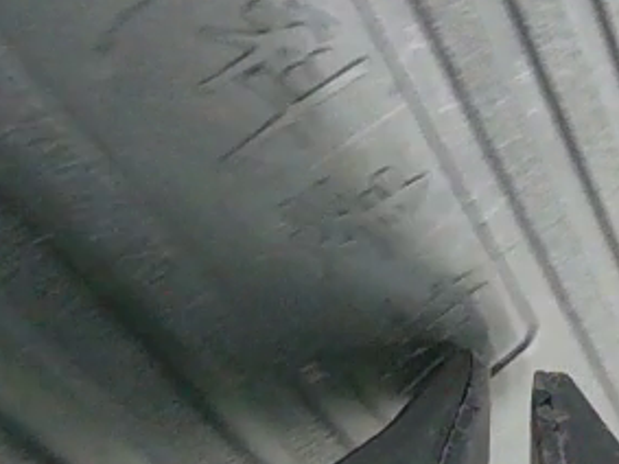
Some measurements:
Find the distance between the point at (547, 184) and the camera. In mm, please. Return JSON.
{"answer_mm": 135}

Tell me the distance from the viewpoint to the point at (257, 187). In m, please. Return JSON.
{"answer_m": 0.121}

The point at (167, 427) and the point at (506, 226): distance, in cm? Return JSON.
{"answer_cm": 5.4}

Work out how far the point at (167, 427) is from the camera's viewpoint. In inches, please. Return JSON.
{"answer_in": 5.1}

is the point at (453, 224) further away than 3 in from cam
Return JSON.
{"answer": true}

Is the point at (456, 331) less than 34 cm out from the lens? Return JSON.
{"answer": true}

